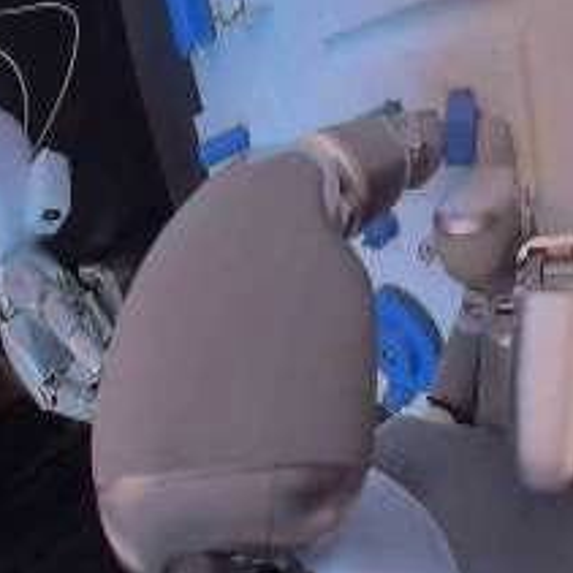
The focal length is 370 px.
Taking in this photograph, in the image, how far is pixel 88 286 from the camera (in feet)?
1.086

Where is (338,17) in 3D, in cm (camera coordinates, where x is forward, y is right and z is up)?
(15.2, 1.9, 9.9)

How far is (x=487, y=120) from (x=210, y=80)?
27.5 cm

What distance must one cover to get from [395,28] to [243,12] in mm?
110

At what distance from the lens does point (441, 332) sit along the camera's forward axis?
199mm

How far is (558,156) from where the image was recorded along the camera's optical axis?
0.322 feet

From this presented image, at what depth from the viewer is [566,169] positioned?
0.319 ft

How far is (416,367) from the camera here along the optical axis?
0.686 feet

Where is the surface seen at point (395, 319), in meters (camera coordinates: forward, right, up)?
(0.208, 0.062, -0.016)

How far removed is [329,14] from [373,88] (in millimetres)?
36

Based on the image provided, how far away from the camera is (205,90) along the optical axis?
34.1cm

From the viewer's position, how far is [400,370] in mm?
217

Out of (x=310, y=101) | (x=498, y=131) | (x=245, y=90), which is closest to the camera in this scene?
(x=498, y=131)

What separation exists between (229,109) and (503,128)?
9.59 inches

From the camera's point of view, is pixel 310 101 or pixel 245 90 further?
pixel 245 90

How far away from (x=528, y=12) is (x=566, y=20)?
0.013 m

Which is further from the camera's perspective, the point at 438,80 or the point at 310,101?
the point at 310,101

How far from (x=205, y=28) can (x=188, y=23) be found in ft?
0.045

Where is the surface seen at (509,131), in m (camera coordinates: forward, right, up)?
(0.105, 0.074, 0.042)

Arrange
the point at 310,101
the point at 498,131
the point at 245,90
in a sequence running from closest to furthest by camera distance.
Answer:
1. the point at 498,131
2. the point at 310,101
3. the point at 245,90

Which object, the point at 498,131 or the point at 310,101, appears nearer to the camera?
the point at 498,131

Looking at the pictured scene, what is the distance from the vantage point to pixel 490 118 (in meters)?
0.107

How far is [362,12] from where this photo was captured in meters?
0.138
